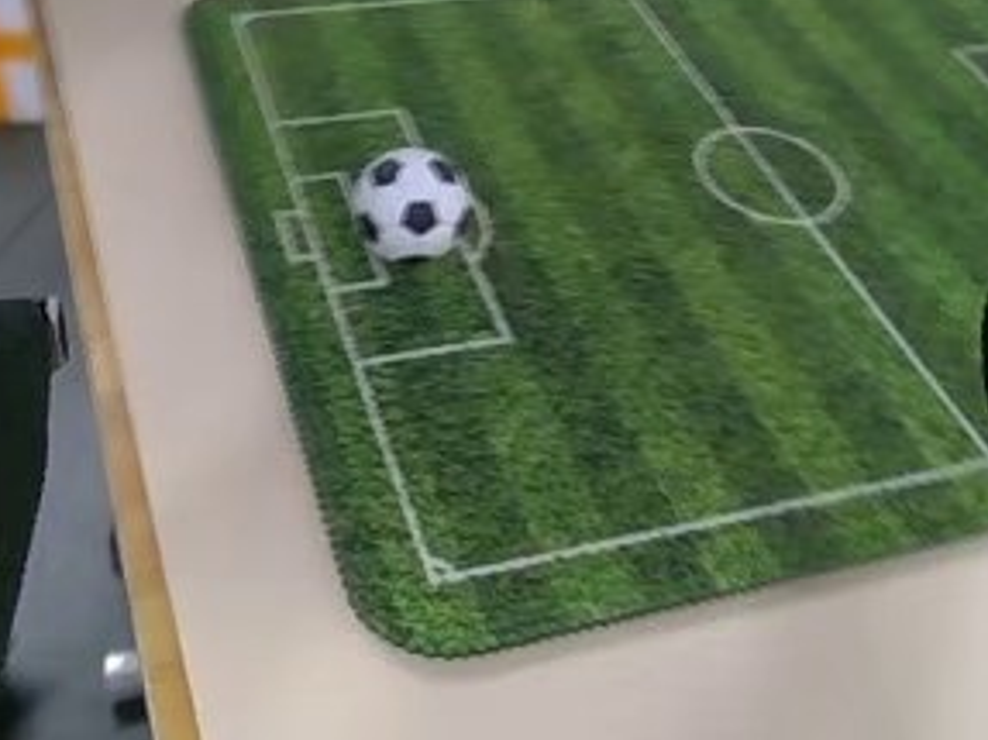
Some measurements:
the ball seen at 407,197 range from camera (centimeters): 26.7
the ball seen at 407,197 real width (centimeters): 2.4
